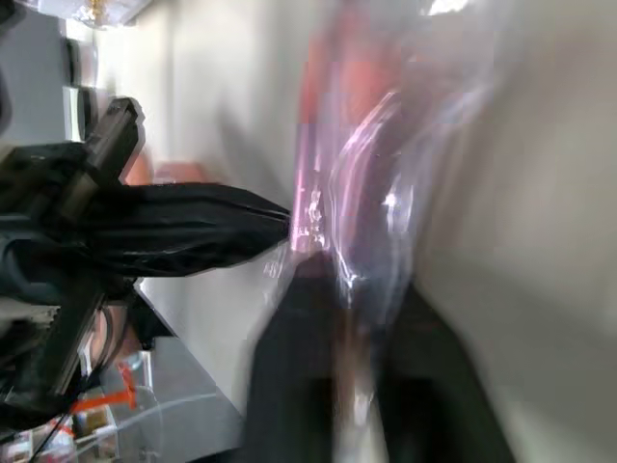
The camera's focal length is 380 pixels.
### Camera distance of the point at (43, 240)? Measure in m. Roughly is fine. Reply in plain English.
Somewhere near 0.12 meters.

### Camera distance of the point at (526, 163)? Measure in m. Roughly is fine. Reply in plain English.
Somewhere near 0.07 meters.

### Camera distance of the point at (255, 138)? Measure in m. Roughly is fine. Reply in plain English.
Somewhere near 0.14 meters.

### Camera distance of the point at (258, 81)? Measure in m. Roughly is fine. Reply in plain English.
Somewhere near 0.14 meters.

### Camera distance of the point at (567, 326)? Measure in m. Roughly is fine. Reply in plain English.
Somewhere near 0.07 meters.

